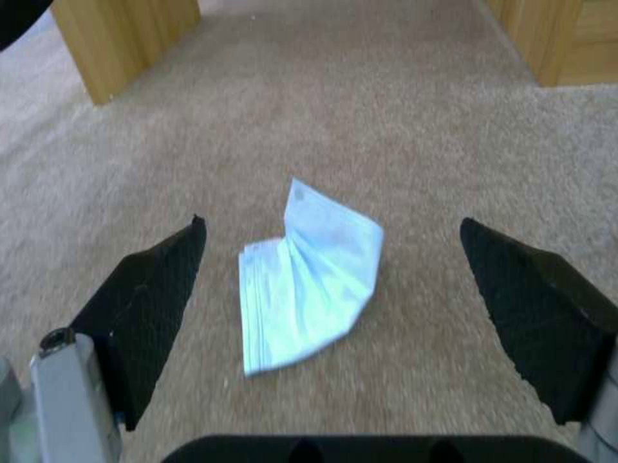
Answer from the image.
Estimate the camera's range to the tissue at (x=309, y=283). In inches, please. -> 9.8
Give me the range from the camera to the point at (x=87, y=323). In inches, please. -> 2.8
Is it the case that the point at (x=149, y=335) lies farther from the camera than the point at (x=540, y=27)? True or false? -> False
